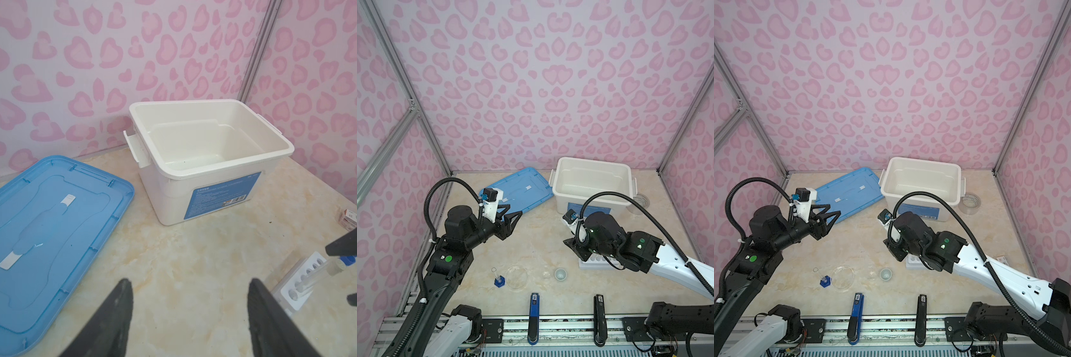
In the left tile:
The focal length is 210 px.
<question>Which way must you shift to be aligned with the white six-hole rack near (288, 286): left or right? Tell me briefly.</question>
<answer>The lateral correction needed for the white six-hole rack near (288, 286) is to the right.</answer>
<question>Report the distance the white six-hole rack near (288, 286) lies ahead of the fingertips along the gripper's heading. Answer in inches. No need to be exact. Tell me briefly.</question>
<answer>The approach-axis offset between the TCP and the white six-hole rack near (288, 286) is 7 in.</answer>
